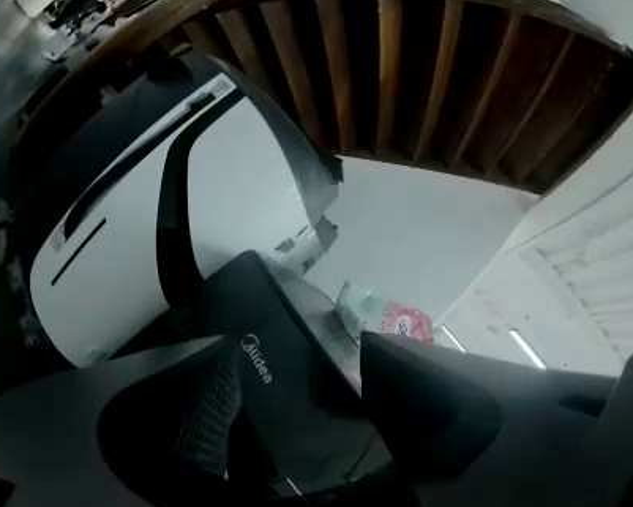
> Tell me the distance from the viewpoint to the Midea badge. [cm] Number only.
20.6
